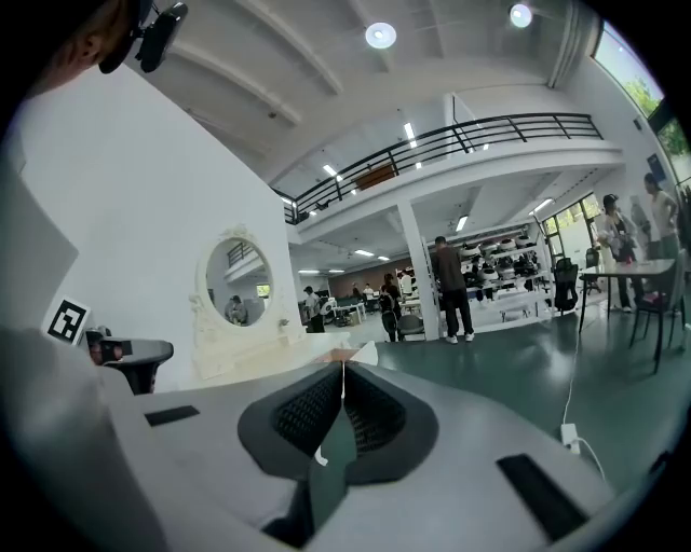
Q1. Please estimate how far point [293, 353] lies from point [385, 383].
1. 1.70 meters 2. 0.48 meters 3. 0.90 meters
A1. 3. 0.90 meters

Q2. What's the distance to point [434, 363] from the camera position?
1. 3.79 meters 2. 1.59 meters 3. 2.46 meters 4. 1.03 meters
A2. 2. 1.59 meters

Q3. If I'm looking through this camera, how far away is point [462, 331]?
1. 4.41 meters 2. 2.10 meters 3. 19.44 meters 4. 9.26 meters
A3. 2. 2.10 meters

Q4. Estimate how far point [434, 363] lies from point [343, 211] in the physical scene.
1. 2.88 meters 2. 5.44 meters 3. 10.29 meters 4. 1.52 meters
A4. 1. 2.88 meters

Q5. How much farther from the camera is point [343, 211] than point [293, 353]?
1. 1.38 meters 2. 5.31 meters 3. 3.39 meters 4. 2.16 meters
A5. 4. 2.16 meters

Q6. Point [356, 194] and point [385, 383]: which of them is farther from the lens?
1. point [385, 383] 2. point [356, 194]
A6. 2. point [356, 194]

Q7. how far away is point [211, 169] from the camera in this shot
1. 0.77 meters 2. 0.22 meters 3. 1.42 meters 4. 0.41 meters
A7. 1. 0.77 meters

